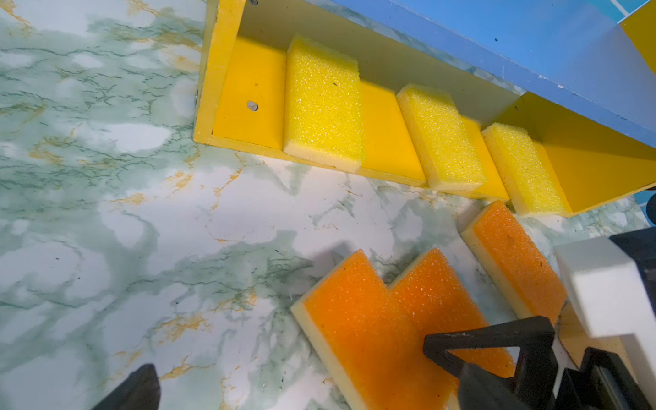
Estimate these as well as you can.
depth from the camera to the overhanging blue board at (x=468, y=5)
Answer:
around 8.1 inches
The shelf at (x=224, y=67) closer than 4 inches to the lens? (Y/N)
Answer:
N
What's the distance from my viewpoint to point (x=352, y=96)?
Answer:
around 11.5 inches
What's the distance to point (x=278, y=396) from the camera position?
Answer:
around 7.6 inches
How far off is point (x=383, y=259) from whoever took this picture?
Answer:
around 10.9 inches
